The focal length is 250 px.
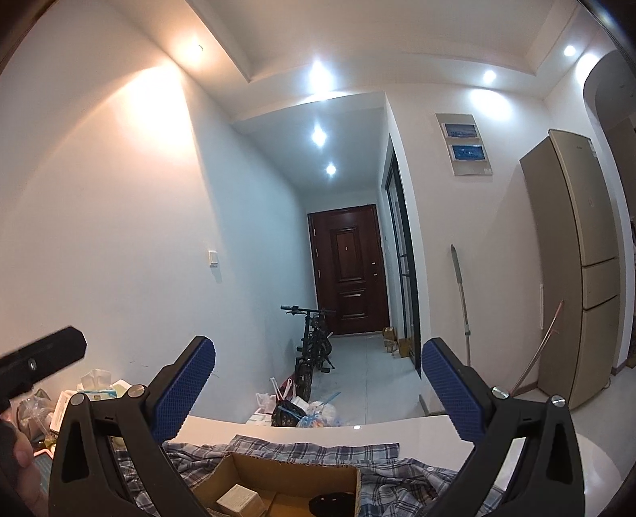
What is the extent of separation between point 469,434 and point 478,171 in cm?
177.7

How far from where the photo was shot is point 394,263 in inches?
129.34

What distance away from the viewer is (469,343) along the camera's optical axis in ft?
4.139

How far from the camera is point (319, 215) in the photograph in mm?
4275

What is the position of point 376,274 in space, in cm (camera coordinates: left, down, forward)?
(-96.9, 26.2, 405.1)

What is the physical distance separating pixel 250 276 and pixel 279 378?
1.017m

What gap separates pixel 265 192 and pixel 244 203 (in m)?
0.550

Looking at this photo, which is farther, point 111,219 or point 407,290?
point 407,290

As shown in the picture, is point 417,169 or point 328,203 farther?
point 328,203

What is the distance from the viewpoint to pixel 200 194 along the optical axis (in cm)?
132.3

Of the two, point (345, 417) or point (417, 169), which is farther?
point (345, 417)

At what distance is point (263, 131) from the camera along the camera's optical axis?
2.005m

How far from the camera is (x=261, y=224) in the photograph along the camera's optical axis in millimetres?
2240

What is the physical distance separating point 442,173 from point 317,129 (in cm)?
124.9

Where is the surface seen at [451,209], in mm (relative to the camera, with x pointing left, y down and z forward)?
(-842, -317, 1383)

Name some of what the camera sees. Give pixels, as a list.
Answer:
- bicycle [313, 343]

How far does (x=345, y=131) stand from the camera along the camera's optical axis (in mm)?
2177

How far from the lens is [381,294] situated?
4014mm
